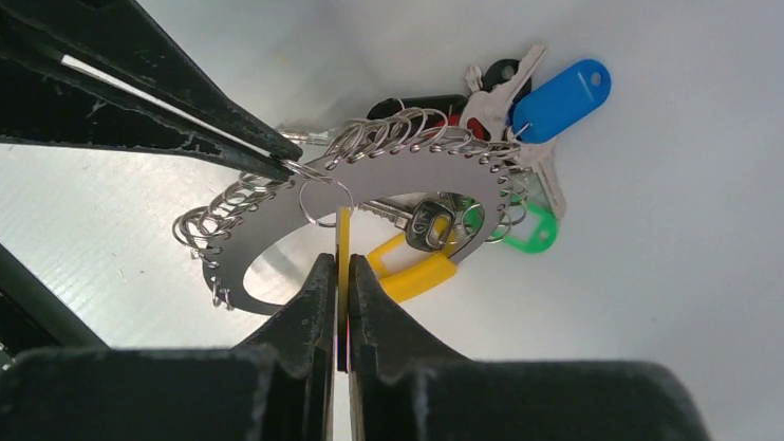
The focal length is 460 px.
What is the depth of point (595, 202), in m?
0.215
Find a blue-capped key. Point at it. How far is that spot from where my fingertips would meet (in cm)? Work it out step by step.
Where the fingertips would meet: at (342, 263), depth ≈ 14.9 cm
Blue-capped key: at (573, 94), depth ≈ 19.7 cm
Forward = object depth - fingertip depth = 19.7 - 14.9 = 4.8 cm
Right of the fingertips ≈ 10.0 cm
Down from the fingertips ≈ -6.8 cm
Total distance = √(forward² + right² + down²) = √(4.8² + 10.0² + (-6.8)²) = 13.0 cm
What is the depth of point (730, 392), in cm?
24.2
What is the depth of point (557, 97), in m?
0.197
